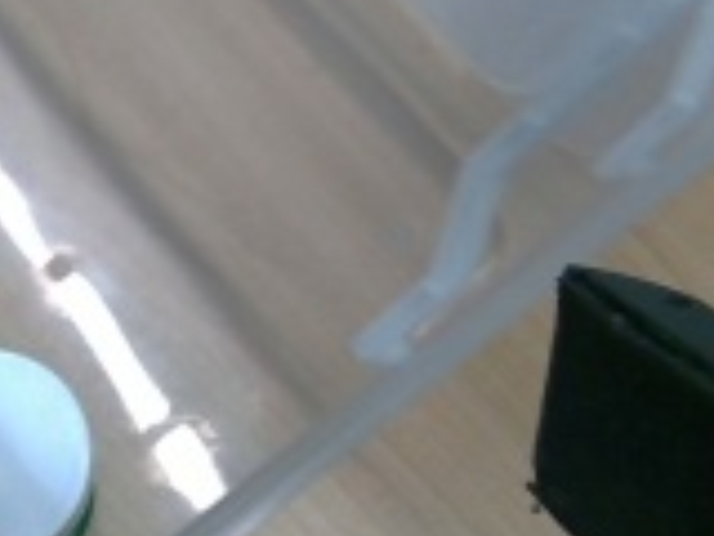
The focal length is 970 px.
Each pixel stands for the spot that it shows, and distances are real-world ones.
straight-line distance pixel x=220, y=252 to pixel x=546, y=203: 89mm.
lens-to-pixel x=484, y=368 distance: 258mm.
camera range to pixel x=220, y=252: 252mm.
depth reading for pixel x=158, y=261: 247mm.
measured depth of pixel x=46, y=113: 255mm.
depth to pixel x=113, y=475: 224mm.
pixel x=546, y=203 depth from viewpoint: 278mm.
